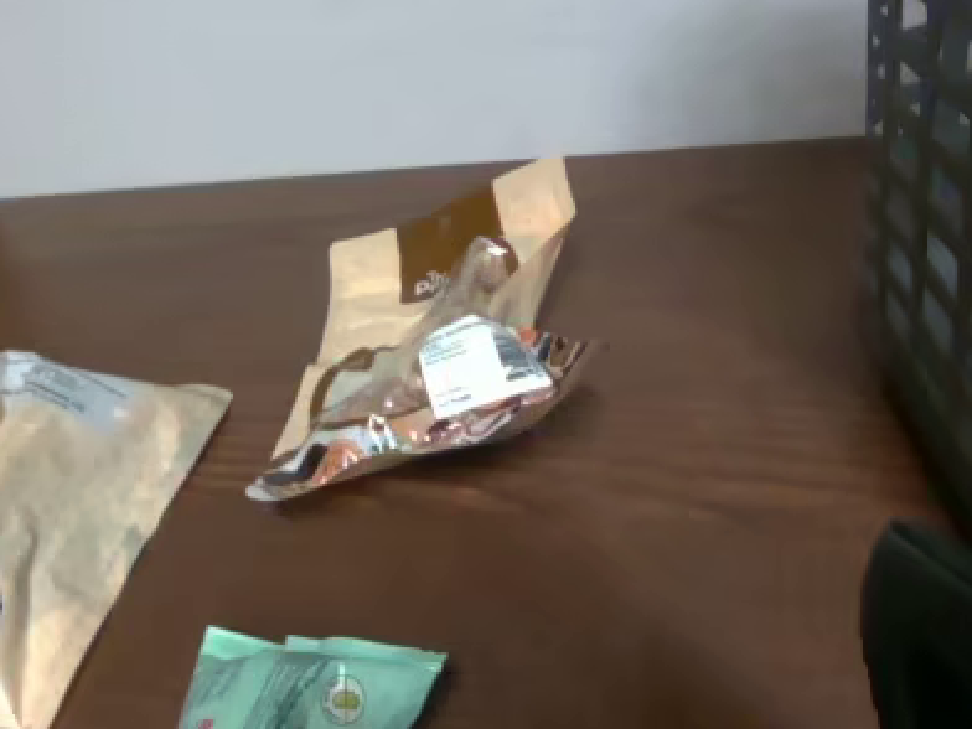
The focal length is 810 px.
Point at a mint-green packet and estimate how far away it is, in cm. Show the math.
Pixel: (313, 685)
Endpoints: (194, 680), (435, 680)
Apparent size = 435 − 194 = 241 px
True size ≈ 7.5 cm
Depth = focal length × true size / apparent size = 810 × 7.5 / 241 = 25.2 cm
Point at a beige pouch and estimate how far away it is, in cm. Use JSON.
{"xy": [60, 457], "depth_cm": 35.1}
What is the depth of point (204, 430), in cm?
39.5
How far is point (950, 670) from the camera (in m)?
0.078
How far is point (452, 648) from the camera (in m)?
0.278
